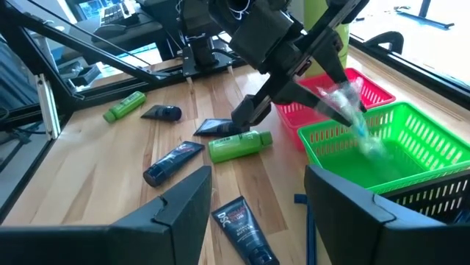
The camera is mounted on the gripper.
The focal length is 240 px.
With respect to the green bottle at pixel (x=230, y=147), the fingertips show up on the right side of the frame.
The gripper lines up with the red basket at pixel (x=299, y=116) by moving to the right.
